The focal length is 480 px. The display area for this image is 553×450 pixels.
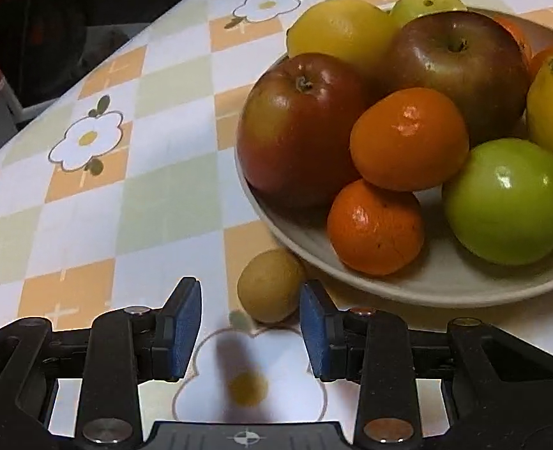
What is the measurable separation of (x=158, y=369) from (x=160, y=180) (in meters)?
0.162

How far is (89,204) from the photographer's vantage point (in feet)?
0.815

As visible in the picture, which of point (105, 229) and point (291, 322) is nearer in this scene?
point (291, 322)

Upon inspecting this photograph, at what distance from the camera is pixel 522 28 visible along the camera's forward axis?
0.744 feet

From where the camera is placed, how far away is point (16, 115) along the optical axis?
1101 mm

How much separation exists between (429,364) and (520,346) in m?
0.020

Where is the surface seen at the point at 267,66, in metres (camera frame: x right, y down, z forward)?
(-0.005, -0.101, 0.296)

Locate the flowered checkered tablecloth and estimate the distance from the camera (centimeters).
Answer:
(105, 193), 25.1 centimeters

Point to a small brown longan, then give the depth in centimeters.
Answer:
(271, 286), 16.9 centimeters

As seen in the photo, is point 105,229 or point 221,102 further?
point 221,102

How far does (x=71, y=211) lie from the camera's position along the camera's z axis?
24.8cm

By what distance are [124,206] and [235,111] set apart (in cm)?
8.5

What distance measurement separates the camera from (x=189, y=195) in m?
0.236

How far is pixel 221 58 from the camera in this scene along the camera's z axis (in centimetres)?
31.5

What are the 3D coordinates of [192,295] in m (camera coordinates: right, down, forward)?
(-0.023, 0.020, 0.132)

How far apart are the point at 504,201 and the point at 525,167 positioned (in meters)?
0.015

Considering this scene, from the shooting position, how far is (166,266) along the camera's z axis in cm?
21.1

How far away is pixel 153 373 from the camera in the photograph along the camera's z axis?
101 mm

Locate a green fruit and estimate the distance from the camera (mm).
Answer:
(507, 202), 143 mm

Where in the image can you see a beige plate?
[449, 289]

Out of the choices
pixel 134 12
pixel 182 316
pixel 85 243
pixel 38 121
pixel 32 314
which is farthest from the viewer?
pixel 134 12
